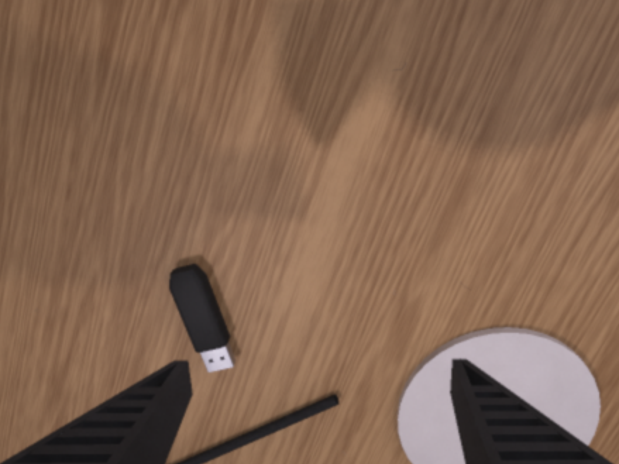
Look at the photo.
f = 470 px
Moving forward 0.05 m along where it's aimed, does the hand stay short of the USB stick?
yes
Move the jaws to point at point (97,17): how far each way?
0.085 m to the left and 0.087 m up, roughly.
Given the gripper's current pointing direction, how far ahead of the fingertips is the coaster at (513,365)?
Around 0.083 m forward.
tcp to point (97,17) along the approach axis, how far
Looks like 0.085 m.
